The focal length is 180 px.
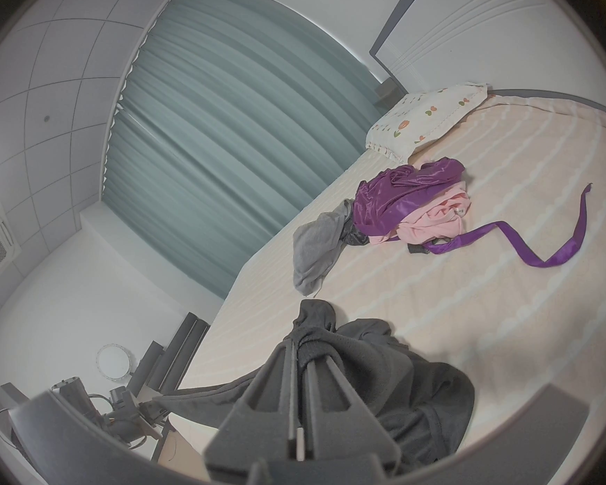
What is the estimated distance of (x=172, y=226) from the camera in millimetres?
2045

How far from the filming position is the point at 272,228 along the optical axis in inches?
74.58

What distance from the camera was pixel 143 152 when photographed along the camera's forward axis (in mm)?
1495

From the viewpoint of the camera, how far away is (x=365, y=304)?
330 millimetres

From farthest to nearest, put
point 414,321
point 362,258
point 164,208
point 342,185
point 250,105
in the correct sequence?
1. point 164,208
2. point 250,105
3. point 342,185
4. point 362,258
5. point 414,321

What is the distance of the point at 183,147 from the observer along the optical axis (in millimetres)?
1461

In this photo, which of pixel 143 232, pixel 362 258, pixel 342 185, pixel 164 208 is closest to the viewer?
pixel 362 258

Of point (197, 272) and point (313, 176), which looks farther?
point (197, 272)

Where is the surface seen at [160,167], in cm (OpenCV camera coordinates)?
(-158.0, -86.3, 159.4)

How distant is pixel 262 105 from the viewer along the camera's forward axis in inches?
49.41

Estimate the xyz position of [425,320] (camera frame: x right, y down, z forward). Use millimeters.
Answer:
(178, 109, 218)

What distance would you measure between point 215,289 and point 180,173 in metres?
1.829

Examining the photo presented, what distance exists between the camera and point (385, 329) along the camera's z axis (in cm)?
24.3

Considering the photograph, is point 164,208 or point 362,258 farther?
point 164,208

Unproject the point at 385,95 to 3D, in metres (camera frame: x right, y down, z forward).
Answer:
(0.587, -1.032, 0.996)

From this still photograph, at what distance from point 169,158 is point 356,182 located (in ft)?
6.285

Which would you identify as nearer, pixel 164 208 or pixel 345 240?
pixel 345 240

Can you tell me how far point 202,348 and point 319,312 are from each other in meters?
1.037

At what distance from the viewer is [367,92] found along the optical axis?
1.150m

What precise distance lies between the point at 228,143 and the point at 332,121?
3.053 ft

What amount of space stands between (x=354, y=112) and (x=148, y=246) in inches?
125.83

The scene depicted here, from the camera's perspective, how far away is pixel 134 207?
1936 mm

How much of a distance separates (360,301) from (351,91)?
5.138ft
